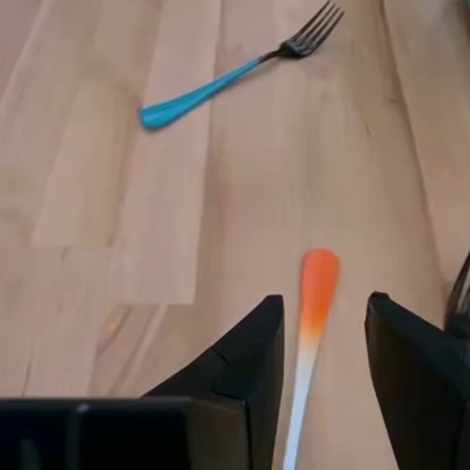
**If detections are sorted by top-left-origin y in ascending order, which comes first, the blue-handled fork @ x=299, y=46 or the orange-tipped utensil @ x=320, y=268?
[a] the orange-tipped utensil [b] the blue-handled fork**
b

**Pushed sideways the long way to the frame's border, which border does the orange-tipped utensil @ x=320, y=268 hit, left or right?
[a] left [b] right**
a

